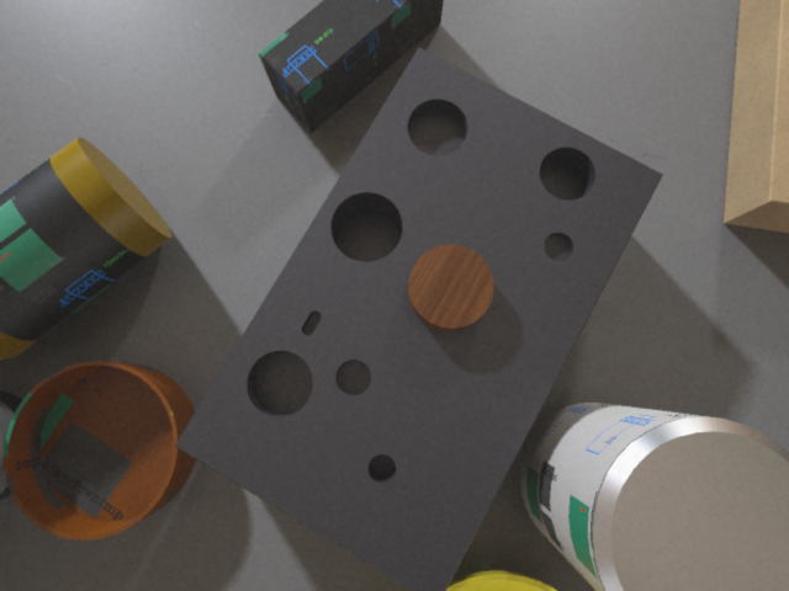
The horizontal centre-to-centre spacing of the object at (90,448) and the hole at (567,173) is 245 mm.
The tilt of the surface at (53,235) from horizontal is 26 degrees.
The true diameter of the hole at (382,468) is 11 mm.
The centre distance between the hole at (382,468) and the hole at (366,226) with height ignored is 100 mm.
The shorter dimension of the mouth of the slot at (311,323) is 5 mm.
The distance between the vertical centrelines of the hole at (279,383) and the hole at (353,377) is 30 mm.
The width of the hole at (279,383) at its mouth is 27 mm.
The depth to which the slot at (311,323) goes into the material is 6 mm.
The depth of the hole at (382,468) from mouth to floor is 22 mm.
